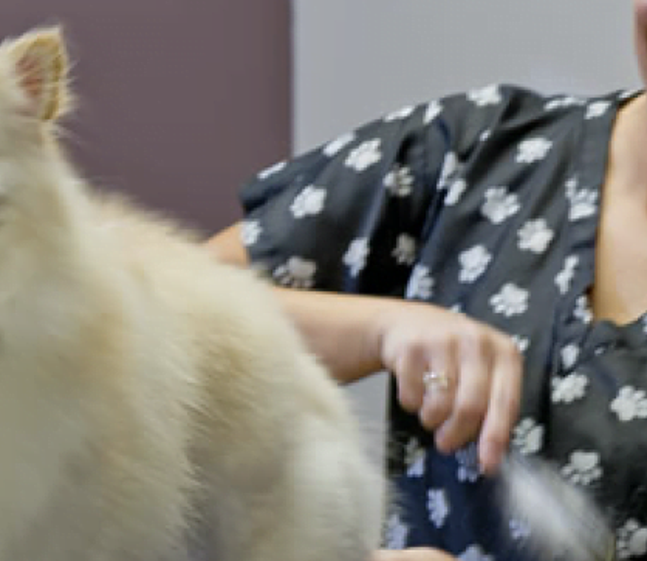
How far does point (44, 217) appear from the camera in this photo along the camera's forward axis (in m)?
1.01

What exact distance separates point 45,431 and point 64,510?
0.05 meters

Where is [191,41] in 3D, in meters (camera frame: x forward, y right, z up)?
(2.66, -0.19, 0.35)

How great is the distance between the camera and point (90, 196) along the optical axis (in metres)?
1.20

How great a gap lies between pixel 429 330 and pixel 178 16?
4.66 ft

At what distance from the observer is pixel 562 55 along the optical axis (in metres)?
2.50

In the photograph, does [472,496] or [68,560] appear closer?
[68,560]

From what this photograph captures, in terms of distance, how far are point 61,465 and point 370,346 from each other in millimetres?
428

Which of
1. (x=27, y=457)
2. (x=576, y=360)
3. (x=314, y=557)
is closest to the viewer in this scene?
(x=27, y=457)

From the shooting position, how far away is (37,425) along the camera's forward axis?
986 mm

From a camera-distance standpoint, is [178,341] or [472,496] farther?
[472,496]

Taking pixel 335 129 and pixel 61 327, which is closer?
pixel 61 327

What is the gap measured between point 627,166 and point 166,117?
115 cm

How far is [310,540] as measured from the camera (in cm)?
117

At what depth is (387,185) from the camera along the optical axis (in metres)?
1.61

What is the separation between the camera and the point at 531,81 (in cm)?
253

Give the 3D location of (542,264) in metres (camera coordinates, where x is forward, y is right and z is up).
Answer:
(1.54, 0.18, 0.01)

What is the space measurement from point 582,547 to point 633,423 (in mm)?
111

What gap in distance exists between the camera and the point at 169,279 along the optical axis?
45.9 inches

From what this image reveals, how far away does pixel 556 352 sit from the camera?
4.85 feet

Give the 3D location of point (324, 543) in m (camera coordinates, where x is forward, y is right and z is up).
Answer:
(1.18, 0.00, -0.17)

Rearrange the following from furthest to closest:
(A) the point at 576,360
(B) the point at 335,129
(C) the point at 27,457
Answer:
(B) the point at 335,129, (A) the point at 576,360, (C) the point at 27,457

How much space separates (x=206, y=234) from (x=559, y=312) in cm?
122
